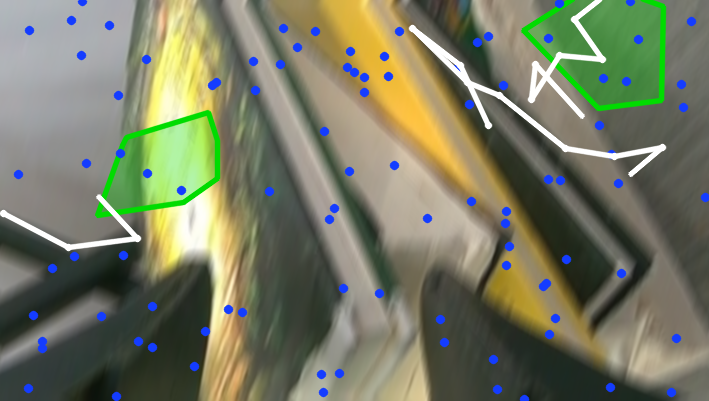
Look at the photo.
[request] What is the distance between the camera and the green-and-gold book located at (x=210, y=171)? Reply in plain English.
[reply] The green-and-gold book located at (x=210, y=171) has a depth from the camera of 0.205 m.
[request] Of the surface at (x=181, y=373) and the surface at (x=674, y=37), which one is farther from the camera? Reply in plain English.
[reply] Comparing the surface at (x=674, y=37) with the surface at (x=181, y=373), the object at greater depth is the surface at (x=674, y=37).
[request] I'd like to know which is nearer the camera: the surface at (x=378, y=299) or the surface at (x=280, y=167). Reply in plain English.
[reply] From the camera's viewpoint, the closer of the surface at (x=378, y=299) and the surface at (x=280, y=167) is the surface at (x=378, y=299).
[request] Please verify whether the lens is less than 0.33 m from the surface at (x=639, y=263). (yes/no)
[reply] yes
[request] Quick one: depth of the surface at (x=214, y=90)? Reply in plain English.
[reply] The distance from the camera to the surface at (x=214, y=90) is 0.201 m.
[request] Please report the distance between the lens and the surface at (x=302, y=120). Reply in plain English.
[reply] The distance from the camera to the surface at (x=302, y=120) is 0.166 m.
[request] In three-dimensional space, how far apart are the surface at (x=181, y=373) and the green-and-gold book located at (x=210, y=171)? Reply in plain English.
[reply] The distance separating the surface at (x=181, y=373) and the green-and-gold book located at (x=210, y=171) is roughly 0.098 m.
